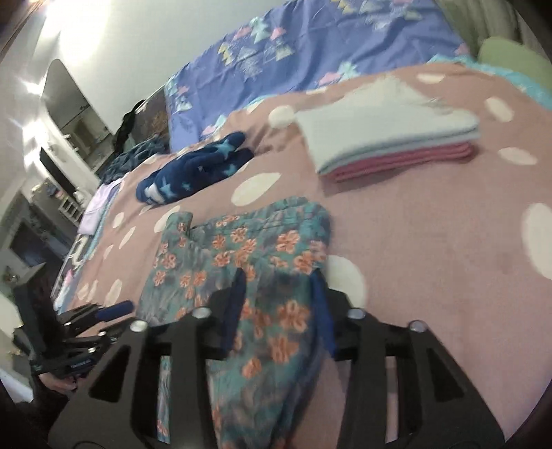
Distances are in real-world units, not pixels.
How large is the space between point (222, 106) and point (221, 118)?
0.221ft

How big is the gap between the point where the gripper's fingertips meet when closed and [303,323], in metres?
0.033

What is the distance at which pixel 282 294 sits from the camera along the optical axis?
130 mm

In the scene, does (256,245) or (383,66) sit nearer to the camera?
(256,245)

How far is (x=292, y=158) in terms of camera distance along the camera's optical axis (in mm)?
329

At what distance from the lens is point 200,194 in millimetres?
358

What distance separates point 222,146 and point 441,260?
460 mm

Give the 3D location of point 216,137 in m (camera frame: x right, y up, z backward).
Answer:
(-0.216, 0.297, -0.707)

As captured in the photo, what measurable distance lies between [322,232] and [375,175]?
0.086 m

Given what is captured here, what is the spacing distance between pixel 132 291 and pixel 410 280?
352mm

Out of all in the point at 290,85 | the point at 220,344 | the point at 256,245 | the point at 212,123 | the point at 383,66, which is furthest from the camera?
the point at 212,123

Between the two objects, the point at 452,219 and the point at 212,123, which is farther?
the point at 212,123

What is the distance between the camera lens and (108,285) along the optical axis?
1.083 feet

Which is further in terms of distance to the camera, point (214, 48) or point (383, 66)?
point (214, 48)

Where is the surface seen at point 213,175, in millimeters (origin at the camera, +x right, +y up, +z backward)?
(-132, 92, -425)

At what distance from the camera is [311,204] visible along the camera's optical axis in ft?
0.607

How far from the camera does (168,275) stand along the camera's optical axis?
21.8 centimetres

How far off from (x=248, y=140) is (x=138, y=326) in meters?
0.525

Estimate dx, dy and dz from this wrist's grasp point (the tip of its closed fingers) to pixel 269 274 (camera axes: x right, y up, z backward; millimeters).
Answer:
(-6, -2, -15)

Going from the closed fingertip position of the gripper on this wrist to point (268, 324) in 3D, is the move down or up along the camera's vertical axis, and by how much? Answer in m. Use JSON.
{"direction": "down", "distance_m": 0.028}

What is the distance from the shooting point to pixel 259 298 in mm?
133

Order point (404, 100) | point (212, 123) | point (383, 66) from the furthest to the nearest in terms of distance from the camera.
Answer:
point (212, 123) > point (383, 66) > point (404, 100)

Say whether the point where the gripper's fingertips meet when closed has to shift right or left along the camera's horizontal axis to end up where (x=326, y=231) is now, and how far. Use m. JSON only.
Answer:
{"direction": "right", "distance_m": 0.039}

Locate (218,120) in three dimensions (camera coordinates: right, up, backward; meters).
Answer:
(-0.277, 0.473, -0.908)

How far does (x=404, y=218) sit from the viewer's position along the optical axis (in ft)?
0.474

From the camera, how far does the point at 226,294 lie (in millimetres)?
91

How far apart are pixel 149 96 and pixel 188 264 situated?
152.1cm
